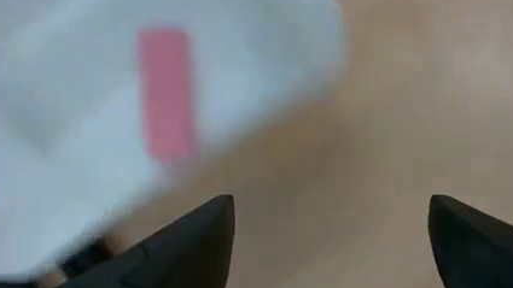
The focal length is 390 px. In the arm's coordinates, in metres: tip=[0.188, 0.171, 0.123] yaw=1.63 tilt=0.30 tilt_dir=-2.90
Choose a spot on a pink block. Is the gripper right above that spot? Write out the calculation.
Pink block: at (164, 42)
Where the gripper would land: (329, 166)
Offset right in the image ≈ -0.100 m
Offset up in the image ≈ 0.076 m
Image right, in the arm's axes = (cos(yaw), sin(yaw)) = (cos(1.63), sin(1.63)) = (-0.059, 0.998)
Image up, in the arm's axes = (-sin(yaw), cos(yaw)) = (-0.998, -0.059)
Move = offset right × image right + offset up × image up = -0.100 × (-0.059, 0.998) + 0.076 × (-0.998, -0.059) = (-0.070, -0.104) m
New position = tip + move = (0.188, 0.171) + (-0.070, -0.104) = (0.118, 0.067) m
Distance to move = √((-0.070)² + (-0.104)²) = 0.125 m
Lined up (within 0.02 m)? 0.125 ≥ 0.02, so no
